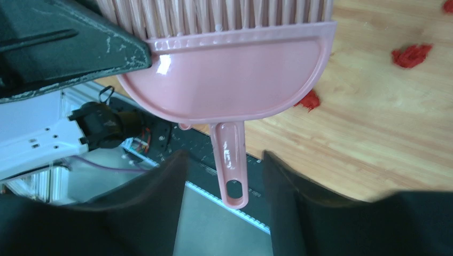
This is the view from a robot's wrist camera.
**Question:** Estimate how far from the lens the spot at pixel (392, 223) is.
Options: 0.036 m | 0.023 m
**Answer:** 0.036 m

**Question:** Estimate how far from the lens the brush handle located at (230, 165) is.
Options: 0.596 m | 0.160 m | 0.309 m
**Answer:** 0.160 m

**Question:** Estimate how far from the lens the spot at pixel (99, 235) is.
Options: 0.017 m | 0.054 m | 0.031 m | 0.095 m
**Answer:** 0.054 m

**Question:** Estimate how far from the lens the spot at pixel (211, 193) is.
Options: 0.272 m | 0.486 m
**Answer:** 0.486 m

**Question:** Estimate how far from the lens the spot at pixel (68, 111) is.
Options: 1.021 m | 0.671 m
**Answer:** 0.671 m

